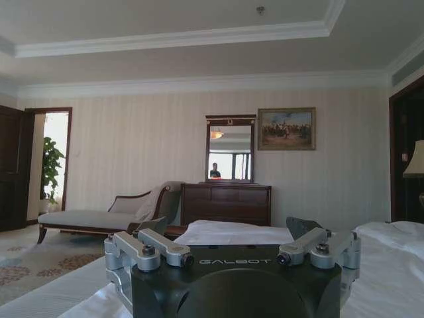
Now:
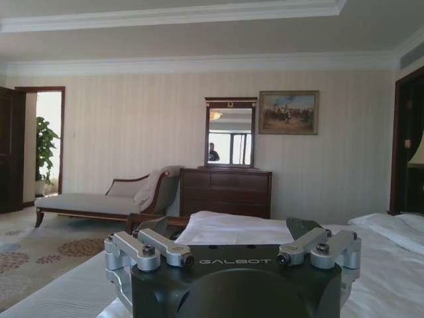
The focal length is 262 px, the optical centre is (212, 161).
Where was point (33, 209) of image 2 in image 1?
[36, 226]
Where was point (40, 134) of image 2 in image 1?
[47, 153]
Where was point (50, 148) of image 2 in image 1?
[56, 167]
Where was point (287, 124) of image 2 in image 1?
[286, 140]
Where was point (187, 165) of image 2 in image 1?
[188, 181]
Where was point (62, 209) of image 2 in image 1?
[65, 224]
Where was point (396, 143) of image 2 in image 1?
[393, 157]
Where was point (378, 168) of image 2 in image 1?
[377, 182]
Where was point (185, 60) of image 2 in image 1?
[187, 81]
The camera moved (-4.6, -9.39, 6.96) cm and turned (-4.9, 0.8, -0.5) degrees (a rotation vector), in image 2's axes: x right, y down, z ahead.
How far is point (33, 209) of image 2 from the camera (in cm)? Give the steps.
Same point in image 1: (36, 226)
Lens distortion: small
Corrected for the turn = (36, 226) rotated by (4.9, -0.8, 0.5) degrees = (33, 202)
Shift in y = 202 − 209 = -7 px, too small to triangulate
Estimated depth ≈ 439.2 cm
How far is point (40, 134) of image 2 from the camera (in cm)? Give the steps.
Same point in image 1: (47, 153)
Lens distortion: small
Corrected for the turn = (47, 153) rotated by (4.9, -0.8, 0.5) degrees = (41, 129)
Shift in y = 129 − 134 = -5 px, too small to triangulate
Estimated depth ≈ 448.1 cm
